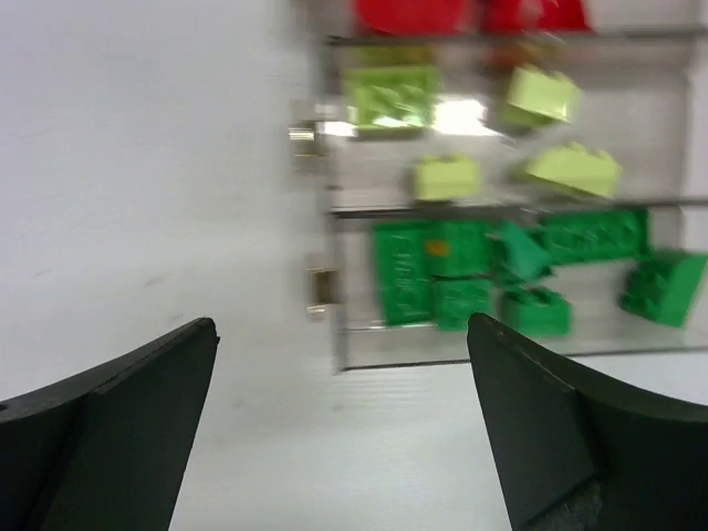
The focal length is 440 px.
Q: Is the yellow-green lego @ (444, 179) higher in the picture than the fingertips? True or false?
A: True
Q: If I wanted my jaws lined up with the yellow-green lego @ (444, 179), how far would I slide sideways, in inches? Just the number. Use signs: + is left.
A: -2.1
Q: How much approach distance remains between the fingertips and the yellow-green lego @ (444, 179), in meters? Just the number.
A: 0.107
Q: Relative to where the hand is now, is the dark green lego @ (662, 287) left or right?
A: right
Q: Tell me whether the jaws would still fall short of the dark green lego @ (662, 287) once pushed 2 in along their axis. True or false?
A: True
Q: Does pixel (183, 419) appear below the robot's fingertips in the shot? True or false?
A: True
